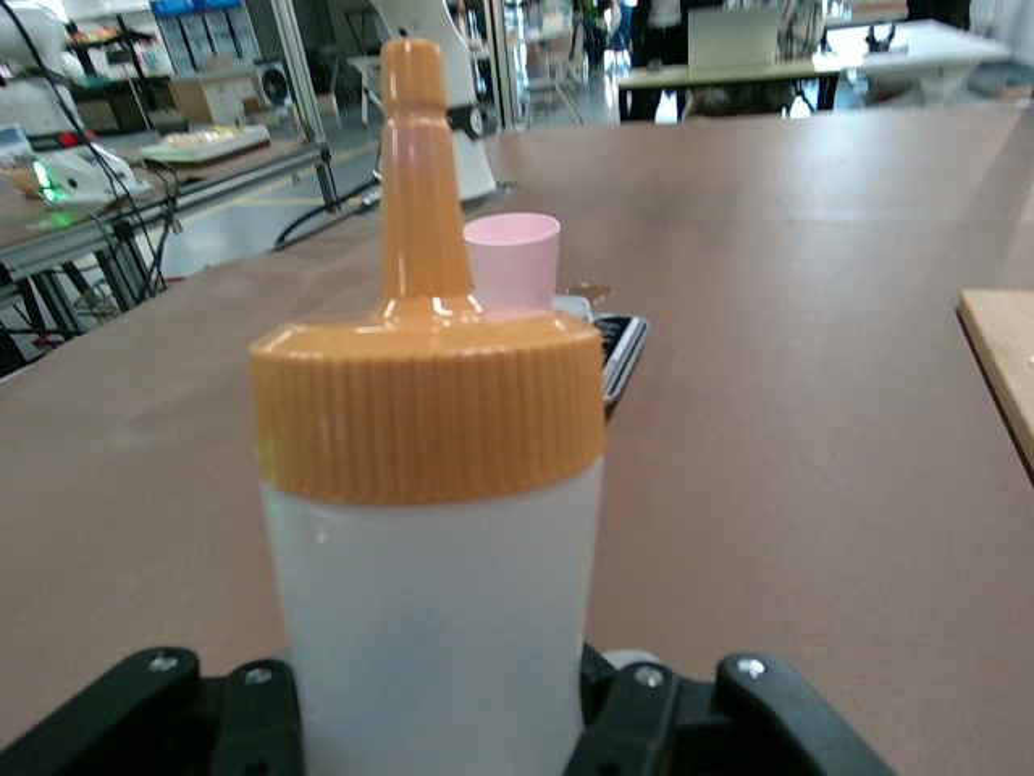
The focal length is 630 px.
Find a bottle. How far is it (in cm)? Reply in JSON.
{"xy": [428, 429], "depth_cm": 6.7}
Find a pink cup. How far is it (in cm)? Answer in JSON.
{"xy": [511, 246], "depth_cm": 45.3}
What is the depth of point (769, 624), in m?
0.303
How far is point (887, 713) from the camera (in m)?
0.261
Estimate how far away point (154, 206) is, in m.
1.403
